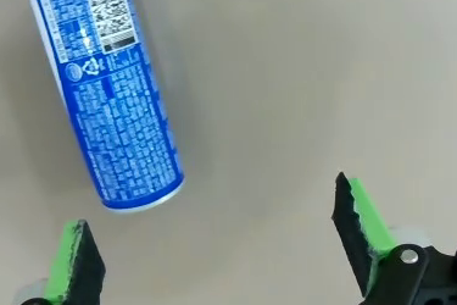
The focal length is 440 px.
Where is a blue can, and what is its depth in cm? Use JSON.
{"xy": [83, 0], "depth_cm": 20.6}
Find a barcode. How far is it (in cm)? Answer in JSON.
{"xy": [107, 0], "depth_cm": 21.3}
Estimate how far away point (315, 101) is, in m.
0.288
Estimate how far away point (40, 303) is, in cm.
9.8
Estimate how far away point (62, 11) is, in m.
0.207
